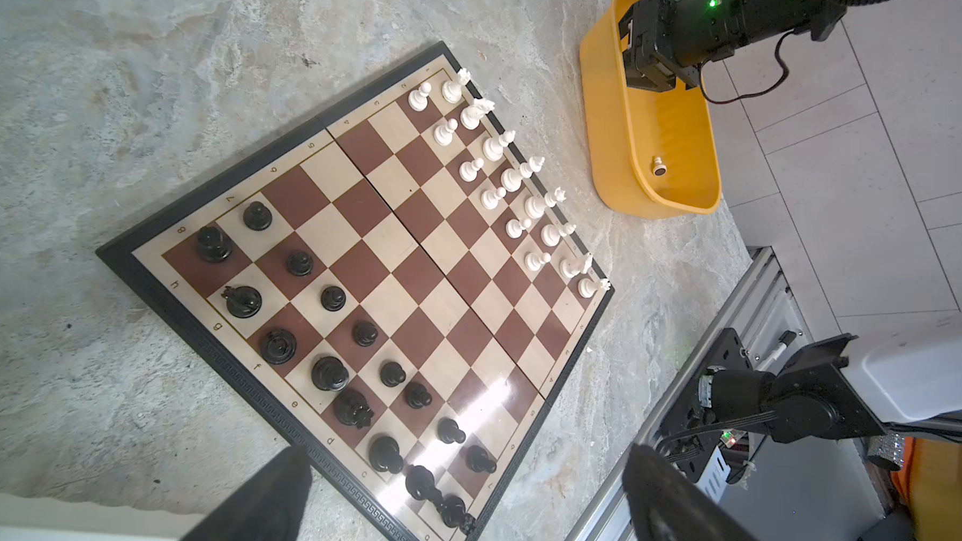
### If a robot sorting these two by position mixed up its rule and ordered them left-to-right instead of right-to-left, which comes first, the small black plastic chessmen @ [329, 372] or the small white plastic chessmen @ [494, 147]?
the small black plastic chessmen

### Would the small black plastic chessmen @ [329, 372] be cut away before the middle if you cropped the photo bit by bit from its right side?
no

